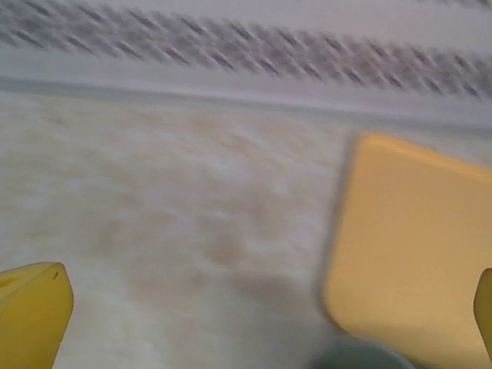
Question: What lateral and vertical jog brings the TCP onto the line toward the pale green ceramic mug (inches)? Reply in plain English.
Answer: Shift 1.9 inches to the right and 6.0 inches down.

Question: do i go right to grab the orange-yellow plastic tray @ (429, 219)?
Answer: Yes

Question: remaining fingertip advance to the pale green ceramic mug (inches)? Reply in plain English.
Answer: About 3.5 inches, forward only.

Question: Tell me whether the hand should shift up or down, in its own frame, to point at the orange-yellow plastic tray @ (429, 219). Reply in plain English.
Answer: In the gripper's own frame, pointing straight at the orange-yellow plastic tray @ (429, 219) requires the gripper to move down.

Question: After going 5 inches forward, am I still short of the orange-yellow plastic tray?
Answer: Yes

